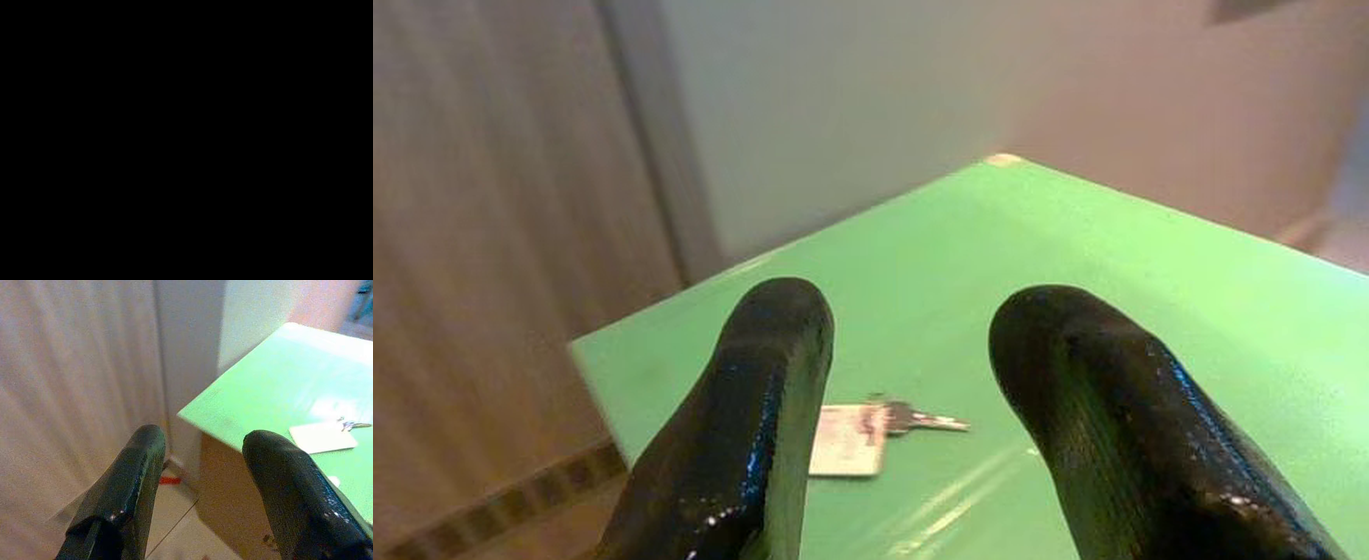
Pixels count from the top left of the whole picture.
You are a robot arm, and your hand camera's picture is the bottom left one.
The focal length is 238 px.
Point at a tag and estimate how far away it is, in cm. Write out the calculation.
Pixel: (321, 436)
Opposite edges: (294, 440), (350, 433)
Apparent size = sqrt((350 - 294)^2 + (440 - 433)^2) = 56 px
Physical size ≈ 8.8 cm
Depth = focal length * physical size / apparent size = 238 * 8.8 / 56 = 37.4 cm
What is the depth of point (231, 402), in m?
0.419
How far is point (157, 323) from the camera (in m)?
0.497
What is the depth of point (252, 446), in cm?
9.9
